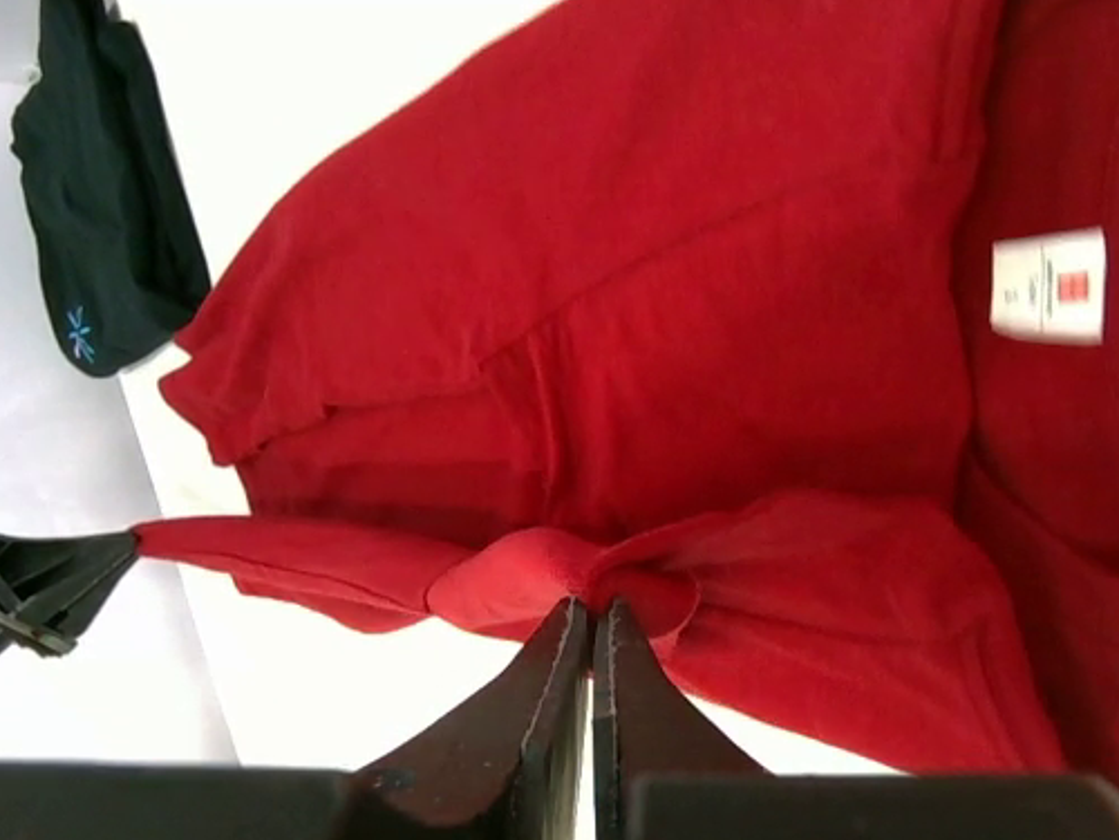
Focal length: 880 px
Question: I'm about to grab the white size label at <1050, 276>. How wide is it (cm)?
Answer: Around 2.6 cm

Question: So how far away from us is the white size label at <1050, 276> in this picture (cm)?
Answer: Around 21.3 cm

